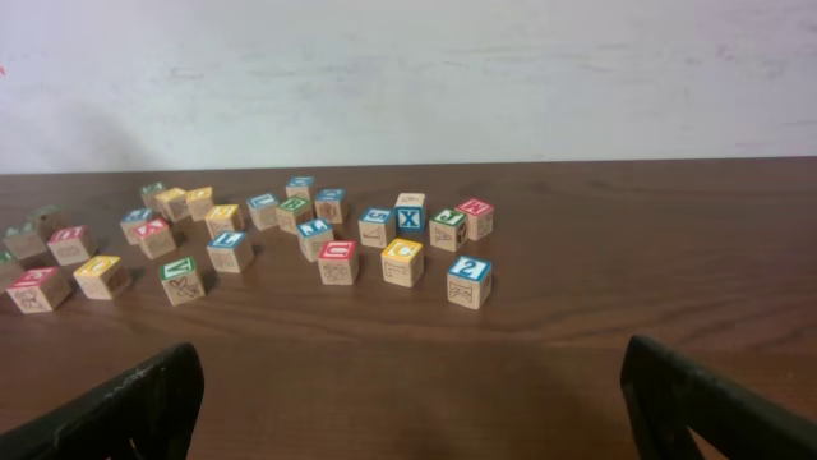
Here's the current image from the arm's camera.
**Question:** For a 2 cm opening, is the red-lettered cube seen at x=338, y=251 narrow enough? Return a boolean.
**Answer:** false

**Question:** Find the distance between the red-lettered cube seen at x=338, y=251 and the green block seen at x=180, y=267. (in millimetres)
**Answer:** 145 mm

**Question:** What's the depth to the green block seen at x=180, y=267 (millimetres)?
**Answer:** 377 mm

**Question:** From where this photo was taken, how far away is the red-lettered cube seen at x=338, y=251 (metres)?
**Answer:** 0.381 m

